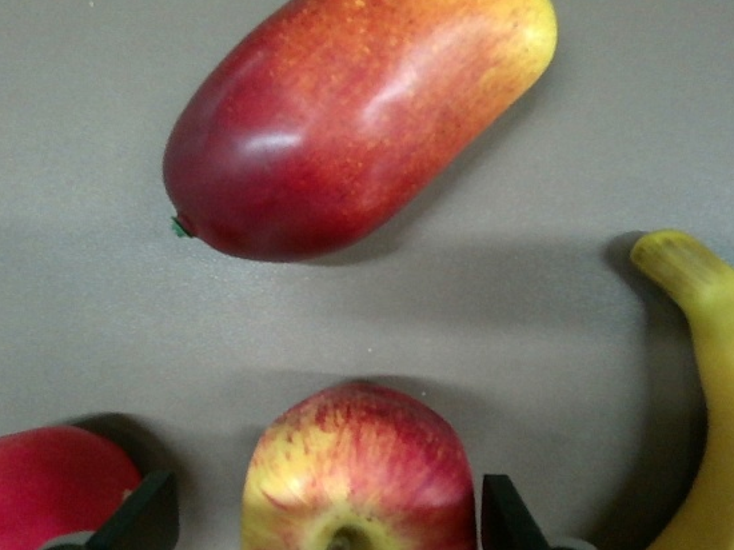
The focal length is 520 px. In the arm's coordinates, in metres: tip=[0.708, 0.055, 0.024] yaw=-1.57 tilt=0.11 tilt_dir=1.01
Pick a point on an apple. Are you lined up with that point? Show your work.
Apple: at (359, 521)
Where the gripper would land: (329, 503)
Offset right in the picture ≈ 0.013 m
Offset up in the picture ≈ 0.009 m (as if seen from straight overhead; perspective puts the point's pixel below the landing spot)
Picture right, in the arm's axes = (cos(yaw), sin(yaw)) = (cos(-1.57), sin(-1.57)) = (0.001, -1.000)
Picture up, in the arm's axes = (-sin(yaw), cos(yaw)) = (1.000, 0.001)
Move = offset right × picture right + offset up × picture up = 0.013 × (0.001, -1.000) + 0.009 × (1.000, 0.001) = (0.009, -0.013) m
Target = tip + move = (0.708, 0.055) + (0.009, -0.013) = (0.717, 0.042) m
Distance to move = √(0.009² + (-0.013)²) = 0.016 m
Lined up (within 0.02 m)? 0.016 < 0.02, so yes
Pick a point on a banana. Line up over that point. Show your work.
Banana: at (723, 534)
Where the gripper would land: (329, 503)
Offset right in the picture ≈ 0.120 m
Offset up in the picture ≈ -0.009 m
Picture right, in the arm's axes = (cos(yaw), sin(yaw)) = (cos(-1.57), sin(-1.57)) = (0.001, -1.000)
Picture up, in the arm's axes = (-sin(yaw), cos(yaw)) = (1.000, 0.001)
Move = offset right × picture right + offset up × picture up = 0.120 × (0.001, -1.000) + (-0.009) × (1.000, 0.001) = (-0.009, -0.120) m
Target = tip + move = (0.708, 0.055) + (-0.009, -0.120) = (0.699, -0.065) m
Distance to move = √((-0.009)² + (-0.120)²) = 0.120 m
Lined up already (within 0.02 m)? 0.120 ≥ 0.02, so no
